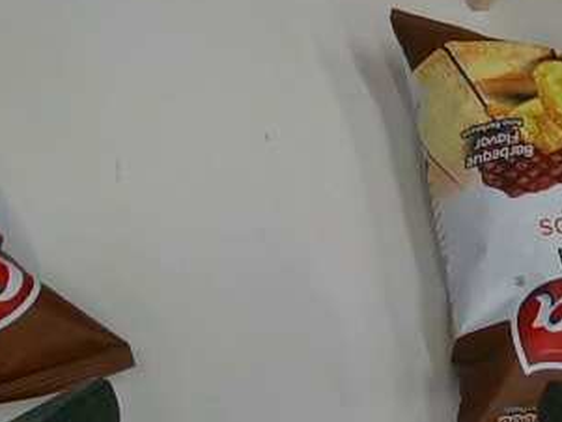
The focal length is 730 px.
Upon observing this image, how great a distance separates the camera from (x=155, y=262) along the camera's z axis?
421 millimetres

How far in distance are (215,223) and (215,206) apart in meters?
0.012

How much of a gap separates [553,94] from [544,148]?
0.040 m

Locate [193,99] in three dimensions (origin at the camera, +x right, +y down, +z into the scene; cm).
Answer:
(-5.4, -6.9, 48.2)

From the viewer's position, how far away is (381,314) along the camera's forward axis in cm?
42.6

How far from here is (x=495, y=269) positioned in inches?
15.08

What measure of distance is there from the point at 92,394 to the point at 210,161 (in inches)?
13.00

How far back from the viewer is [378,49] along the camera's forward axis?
20.87 inches

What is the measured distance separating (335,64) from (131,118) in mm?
145

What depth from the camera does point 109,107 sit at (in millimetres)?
469

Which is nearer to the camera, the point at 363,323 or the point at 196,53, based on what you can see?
the point at 363,323

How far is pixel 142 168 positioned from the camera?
45.1 cm

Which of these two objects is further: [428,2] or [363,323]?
[428,2]

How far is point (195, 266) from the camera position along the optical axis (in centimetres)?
42.3

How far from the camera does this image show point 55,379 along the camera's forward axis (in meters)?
0.347

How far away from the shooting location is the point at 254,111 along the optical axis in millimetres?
485

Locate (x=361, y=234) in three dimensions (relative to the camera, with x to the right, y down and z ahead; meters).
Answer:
(0.050, 0.015, 0.451)

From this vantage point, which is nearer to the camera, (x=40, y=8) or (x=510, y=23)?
(x=40, y=8)

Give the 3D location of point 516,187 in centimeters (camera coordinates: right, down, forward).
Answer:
(12.9, -1.3, 39.4)

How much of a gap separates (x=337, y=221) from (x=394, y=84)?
0.121m

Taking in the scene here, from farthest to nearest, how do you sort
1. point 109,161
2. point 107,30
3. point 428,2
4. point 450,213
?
point 428,2 > point 107,30 > point 109,161 > point 450,213

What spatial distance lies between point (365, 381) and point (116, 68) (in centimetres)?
25.2

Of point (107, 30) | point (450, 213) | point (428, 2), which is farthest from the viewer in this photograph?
point (428, 2)
